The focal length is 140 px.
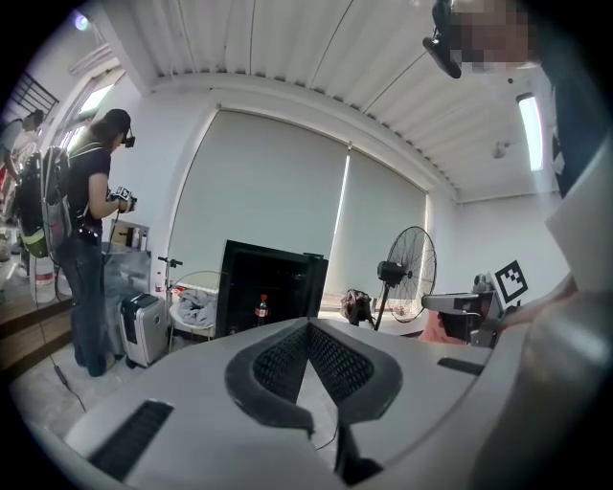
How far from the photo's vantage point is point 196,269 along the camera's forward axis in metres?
1.277

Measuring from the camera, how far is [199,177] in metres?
1.250

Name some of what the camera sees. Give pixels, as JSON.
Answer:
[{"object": "standing person", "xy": [91, 240]}]

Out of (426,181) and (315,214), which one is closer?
(315,214)

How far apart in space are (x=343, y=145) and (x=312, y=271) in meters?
1.861

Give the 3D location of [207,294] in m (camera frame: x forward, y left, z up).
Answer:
(1.048, 0.842, -0.417)

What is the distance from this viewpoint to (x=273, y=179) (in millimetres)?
1465

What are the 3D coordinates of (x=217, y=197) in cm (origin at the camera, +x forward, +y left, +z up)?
(131.5, 91.8, 49.0)

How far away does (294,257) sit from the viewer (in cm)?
58.9

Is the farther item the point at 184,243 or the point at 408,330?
the point at 408,330

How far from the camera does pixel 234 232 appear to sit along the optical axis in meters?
1.375

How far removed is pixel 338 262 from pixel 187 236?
1703 mm

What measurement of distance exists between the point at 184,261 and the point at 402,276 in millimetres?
2076

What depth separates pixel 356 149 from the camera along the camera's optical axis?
1729mm

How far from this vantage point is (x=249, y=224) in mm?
1415

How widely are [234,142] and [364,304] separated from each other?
7.978 ft

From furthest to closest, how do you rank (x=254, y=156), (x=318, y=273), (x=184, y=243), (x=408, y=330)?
(x=408, y=330)
(x=254, y=156)
(x=184, y=243)
(x=318, y=273)

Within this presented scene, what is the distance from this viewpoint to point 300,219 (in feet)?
5.117
